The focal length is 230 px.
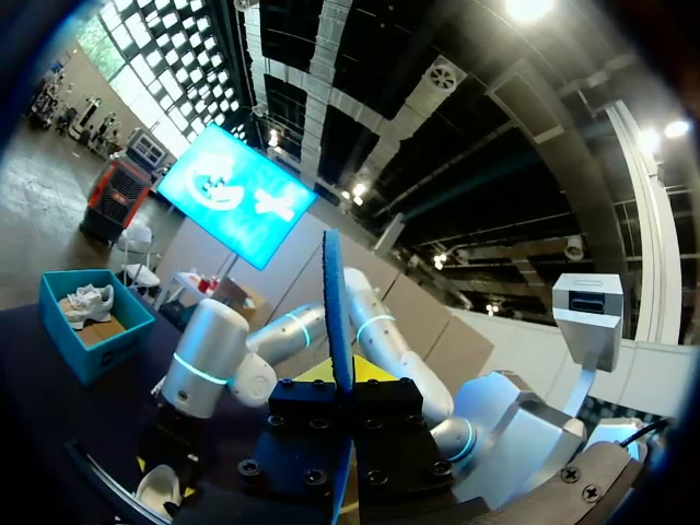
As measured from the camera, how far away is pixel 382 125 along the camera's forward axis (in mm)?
4409

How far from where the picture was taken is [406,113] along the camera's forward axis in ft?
12.495

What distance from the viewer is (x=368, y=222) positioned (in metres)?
8.094

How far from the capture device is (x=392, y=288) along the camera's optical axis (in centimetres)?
220.7

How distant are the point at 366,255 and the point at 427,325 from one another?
37.08 inches

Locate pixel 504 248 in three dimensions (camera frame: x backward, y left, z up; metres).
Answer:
(-5.236, -4.254, 0.518)

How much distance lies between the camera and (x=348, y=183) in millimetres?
7272

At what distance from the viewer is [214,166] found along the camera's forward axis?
1.302 metres

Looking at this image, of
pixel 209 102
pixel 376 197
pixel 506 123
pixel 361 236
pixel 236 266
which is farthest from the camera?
pixel 361 236

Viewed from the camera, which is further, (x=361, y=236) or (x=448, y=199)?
(x=361, y=236)

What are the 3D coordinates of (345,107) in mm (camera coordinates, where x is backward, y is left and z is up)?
(-4403, 68, 3683)

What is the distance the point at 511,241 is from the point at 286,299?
5.739 m

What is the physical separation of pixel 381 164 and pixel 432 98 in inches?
101.24

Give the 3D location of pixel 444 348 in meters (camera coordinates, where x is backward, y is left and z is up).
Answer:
(-2.206, -1.026, -0.855)

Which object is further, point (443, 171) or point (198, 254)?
point (443, 171)

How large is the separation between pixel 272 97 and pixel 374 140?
11.245 feet

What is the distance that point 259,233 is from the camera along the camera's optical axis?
145.6 centimetres

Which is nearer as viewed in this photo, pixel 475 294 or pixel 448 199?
pixel 448 199

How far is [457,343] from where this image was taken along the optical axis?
222.4cm

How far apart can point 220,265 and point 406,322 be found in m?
1.999

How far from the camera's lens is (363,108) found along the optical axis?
4.233 meters

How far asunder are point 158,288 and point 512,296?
8835 millimetres

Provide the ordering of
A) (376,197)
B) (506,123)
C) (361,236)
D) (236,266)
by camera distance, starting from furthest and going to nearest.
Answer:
(361,236)
(376,197)
(506,123)
(236,266)
